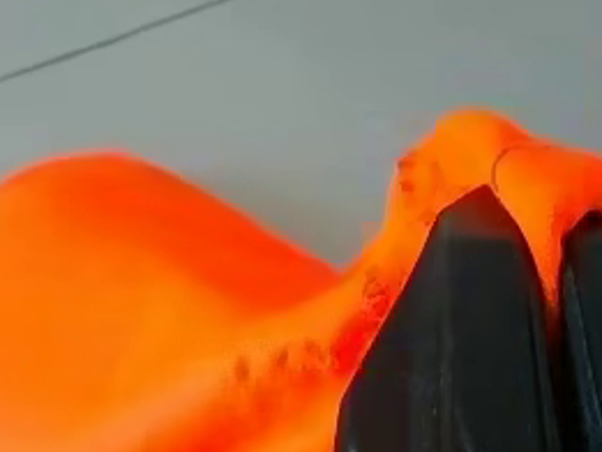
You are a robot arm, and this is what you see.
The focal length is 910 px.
Query: Out of the spot at pixel 531,277 and the spot at pixel 26,130, which is closer in? Return JSON.
Result: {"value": "spot at pixel 531,277"}
Query: Depth of the spot at pixel 487,178 from the viewer? [cm] Return JSON.
Result: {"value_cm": 8.8}
Query: Order the spot at pixel 268,432 and the spot at pixel 134,77 by distance to the camera: which is closest? Return JSON.
Result: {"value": "spot at pixel 268,432"}
Query: How far apart are the spot at pixel 224,367 and the spot at pixel 268,432 in real space, point to point? [cm] Return JSON.
Result: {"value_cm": 1.1}
